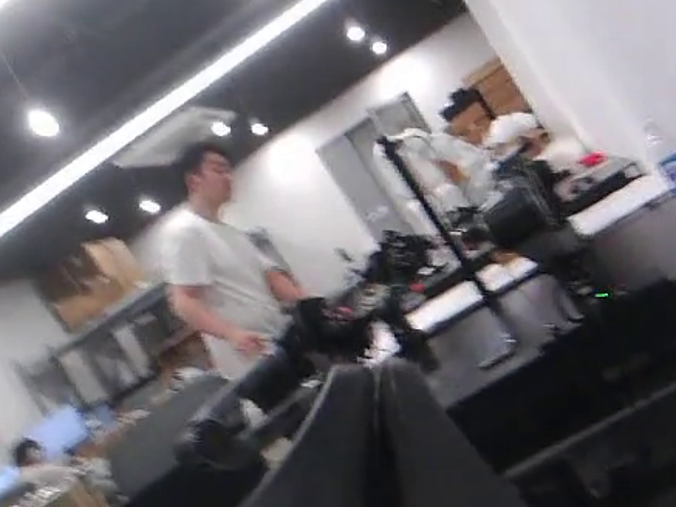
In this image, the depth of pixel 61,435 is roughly 365.6 centimetres.
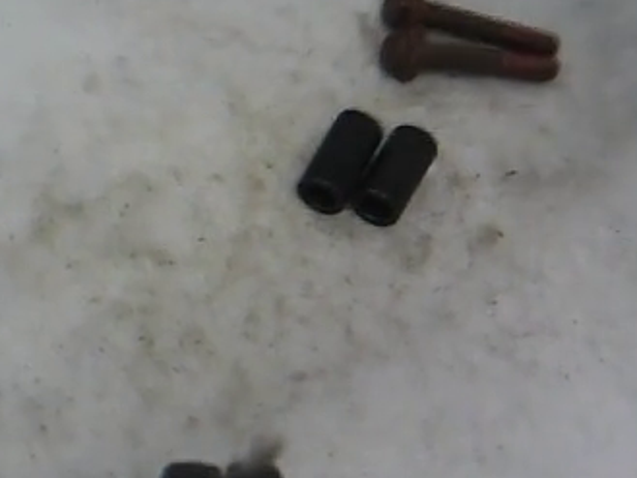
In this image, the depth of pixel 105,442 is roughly 27.1 centimetres.
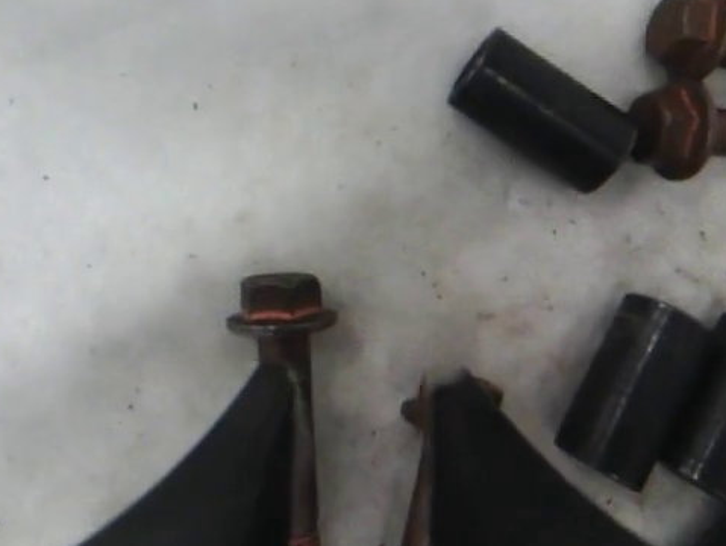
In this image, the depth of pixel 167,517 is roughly 7.6 centimetres.
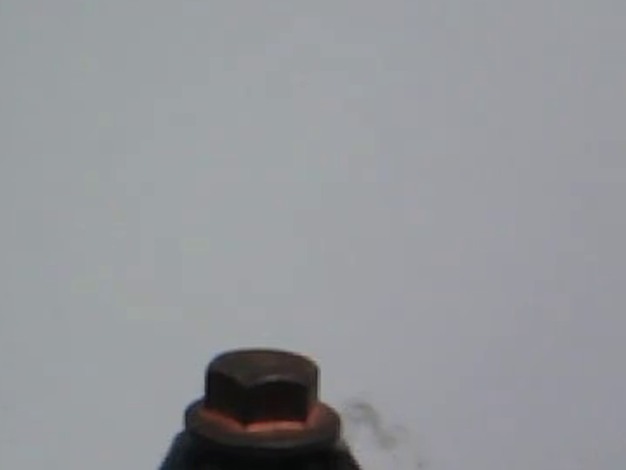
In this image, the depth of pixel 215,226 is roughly 62.9 centimetres.
